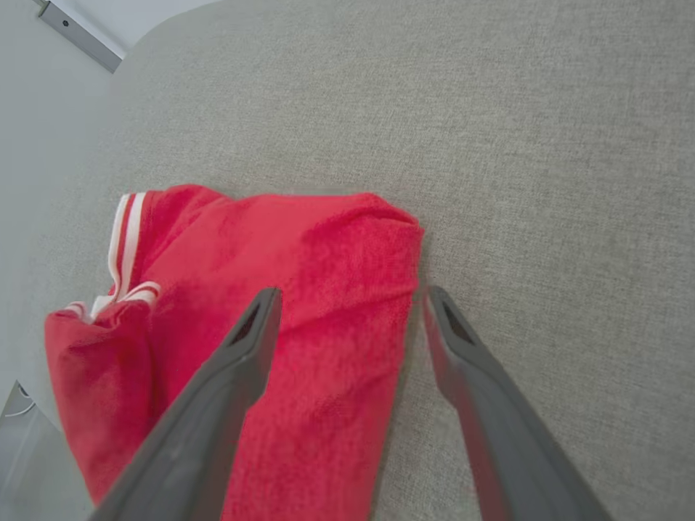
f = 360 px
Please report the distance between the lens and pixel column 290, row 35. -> 28 cm.
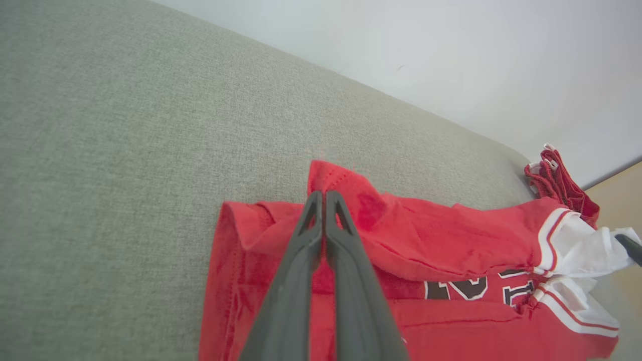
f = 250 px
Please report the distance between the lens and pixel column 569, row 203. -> 35 cm.
